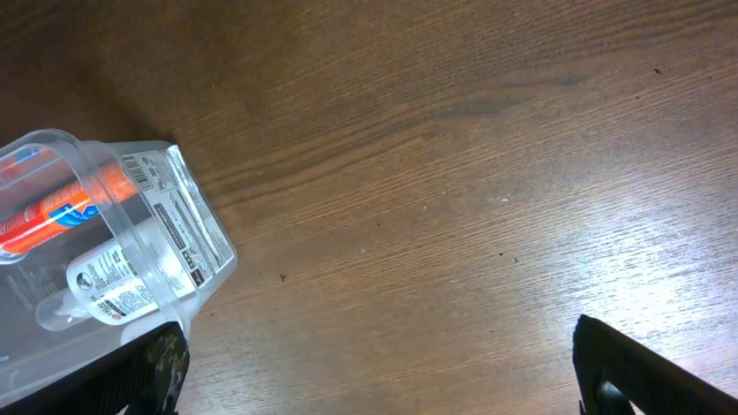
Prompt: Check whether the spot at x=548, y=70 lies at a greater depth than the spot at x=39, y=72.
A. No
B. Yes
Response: A

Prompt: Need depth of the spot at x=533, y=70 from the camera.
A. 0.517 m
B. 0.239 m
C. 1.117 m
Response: B

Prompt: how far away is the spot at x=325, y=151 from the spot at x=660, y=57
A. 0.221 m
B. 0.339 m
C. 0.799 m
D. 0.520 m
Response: A

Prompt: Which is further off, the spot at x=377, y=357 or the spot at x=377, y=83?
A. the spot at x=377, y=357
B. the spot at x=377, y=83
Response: A

